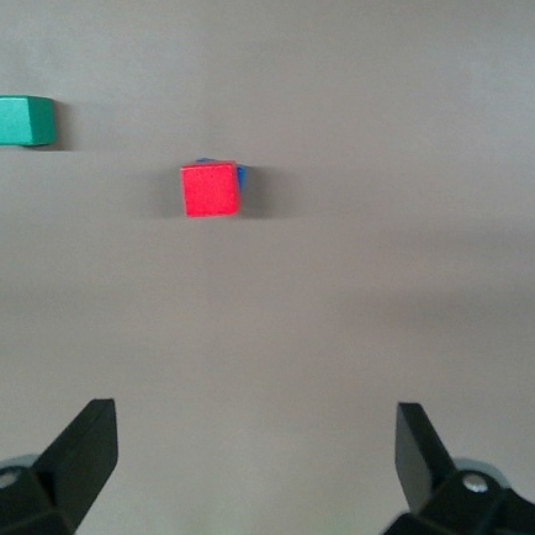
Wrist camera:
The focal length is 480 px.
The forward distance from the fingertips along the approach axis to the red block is 30.9 cm.
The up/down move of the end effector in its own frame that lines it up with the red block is 7.6 cm up.
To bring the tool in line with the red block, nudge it left.
